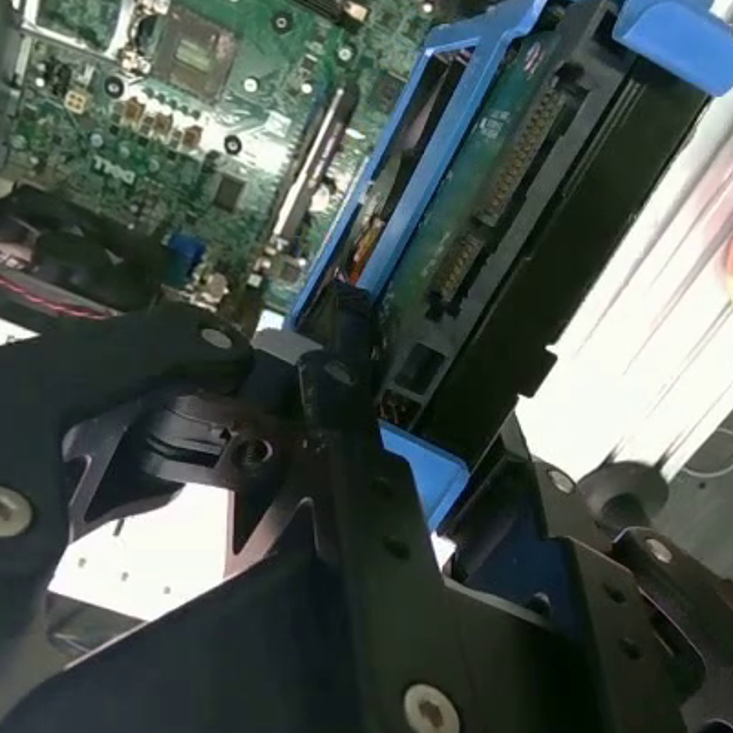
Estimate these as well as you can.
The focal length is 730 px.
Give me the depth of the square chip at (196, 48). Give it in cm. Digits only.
40.7
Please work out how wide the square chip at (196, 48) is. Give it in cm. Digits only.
3.9
